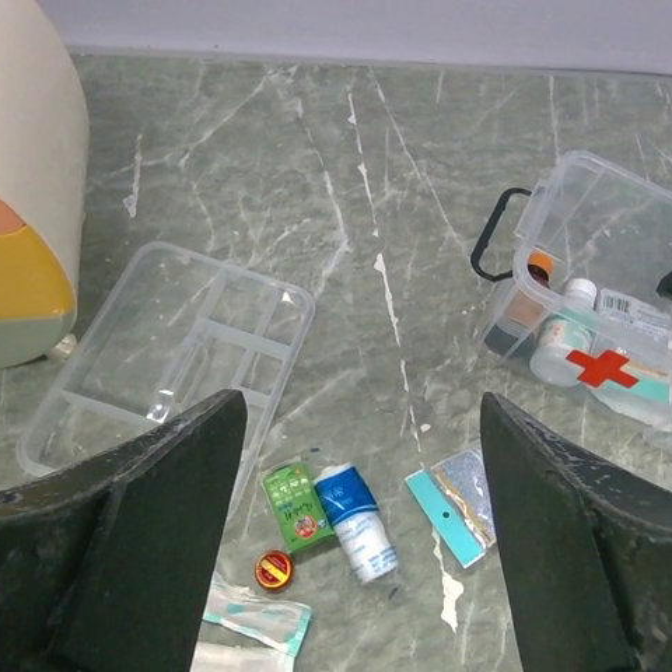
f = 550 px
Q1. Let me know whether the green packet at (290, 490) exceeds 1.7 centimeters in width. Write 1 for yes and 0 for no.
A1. 1

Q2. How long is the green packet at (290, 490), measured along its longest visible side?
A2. About 5.9 centimeters.

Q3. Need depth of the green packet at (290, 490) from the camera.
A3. About 39.2 centimeters.

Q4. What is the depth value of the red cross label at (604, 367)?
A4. About 43.3 centimeters.

